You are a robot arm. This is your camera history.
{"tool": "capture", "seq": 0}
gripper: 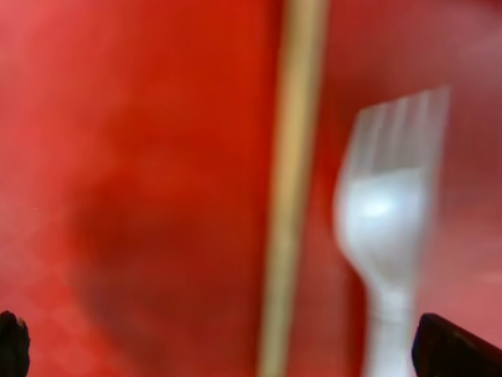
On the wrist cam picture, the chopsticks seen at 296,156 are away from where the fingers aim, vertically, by 1.4 inches up.
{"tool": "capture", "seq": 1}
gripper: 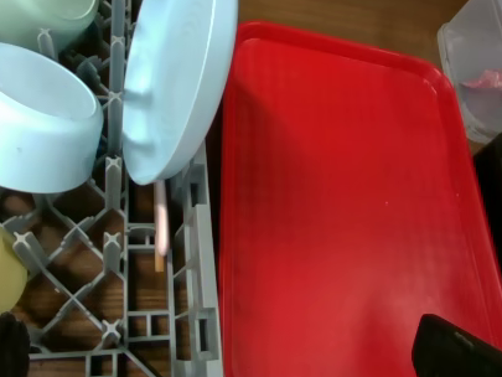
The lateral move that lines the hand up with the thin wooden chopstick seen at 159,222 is 1.9 inches to the left.
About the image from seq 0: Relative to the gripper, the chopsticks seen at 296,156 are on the right.
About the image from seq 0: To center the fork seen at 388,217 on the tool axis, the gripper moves 1.9 inches to the right and 0.7 inches up.
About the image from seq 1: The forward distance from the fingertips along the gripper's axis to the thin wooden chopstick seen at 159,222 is 7.9 inches.
